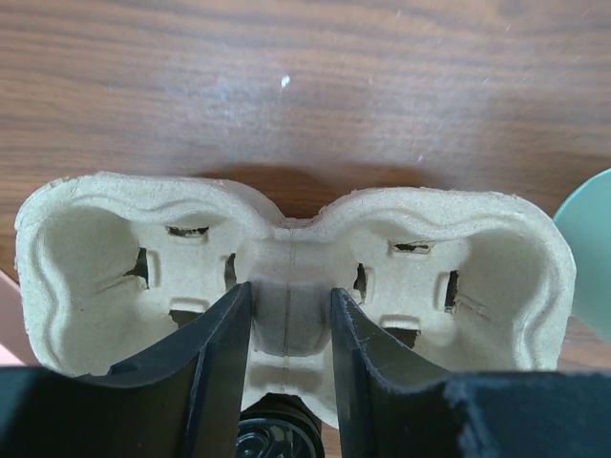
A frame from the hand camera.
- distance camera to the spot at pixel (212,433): 8.6 centimeters
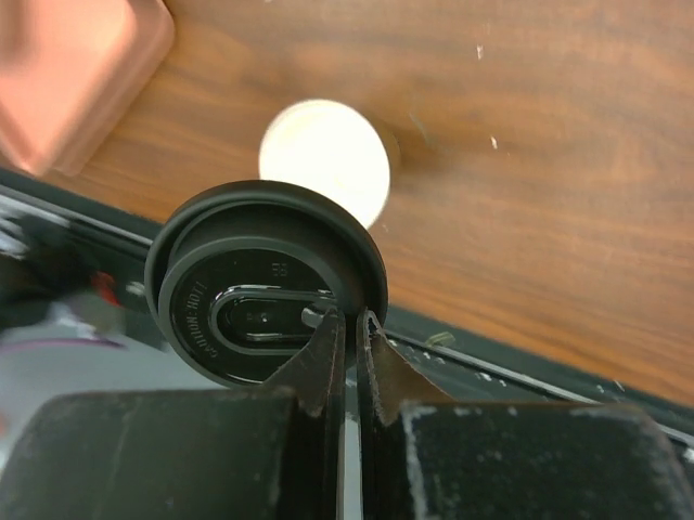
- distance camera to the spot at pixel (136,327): 51.1 centimeters
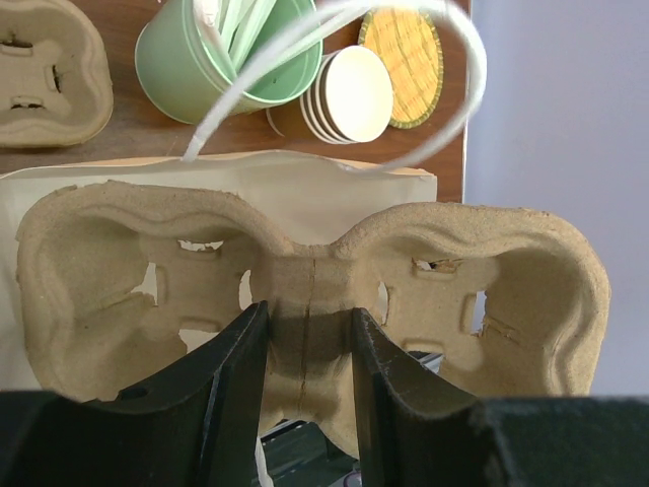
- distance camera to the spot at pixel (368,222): 13.5 centimeters
